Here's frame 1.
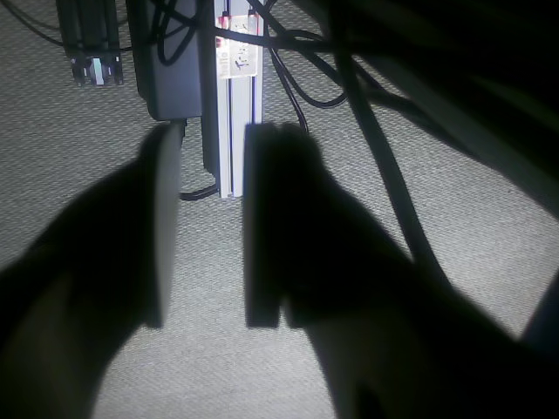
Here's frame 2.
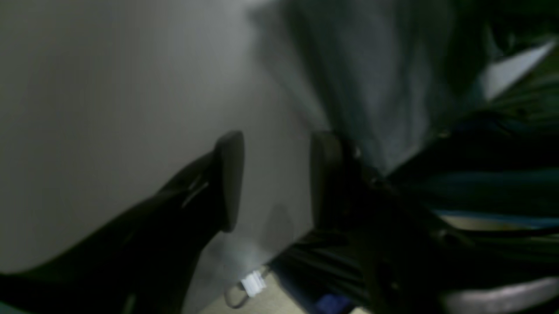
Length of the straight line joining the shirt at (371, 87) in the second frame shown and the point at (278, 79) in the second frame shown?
8.3 cm
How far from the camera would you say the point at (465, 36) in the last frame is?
23.4 cm
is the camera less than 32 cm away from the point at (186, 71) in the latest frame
yes
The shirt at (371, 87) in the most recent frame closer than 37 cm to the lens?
yes
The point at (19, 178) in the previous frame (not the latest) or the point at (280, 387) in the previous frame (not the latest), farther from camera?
the point at (280, 387) in the previous frame (not the latest)
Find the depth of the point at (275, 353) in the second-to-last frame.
101.8 cm
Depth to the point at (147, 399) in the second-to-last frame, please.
101.2 cm
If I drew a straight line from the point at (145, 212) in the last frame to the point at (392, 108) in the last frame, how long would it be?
19.9 cm
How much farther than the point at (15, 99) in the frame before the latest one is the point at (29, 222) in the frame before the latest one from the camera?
12.0 cm
